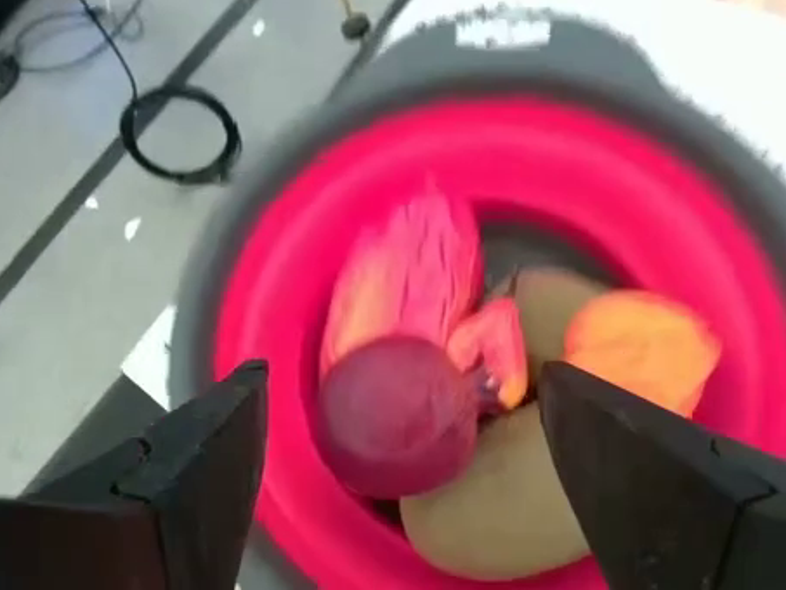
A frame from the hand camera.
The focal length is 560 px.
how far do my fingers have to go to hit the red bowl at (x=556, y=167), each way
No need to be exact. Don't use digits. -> Seven centimetres to the right, then two centimetres up, then twelve centimetres forward
